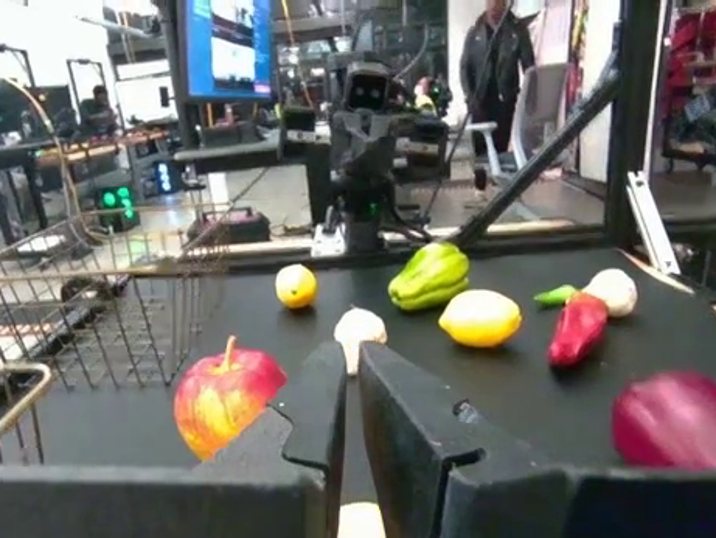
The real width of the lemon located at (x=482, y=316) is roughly 6.2 centimeters.
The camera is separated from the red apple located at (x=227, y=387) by 31.9 centimeters.
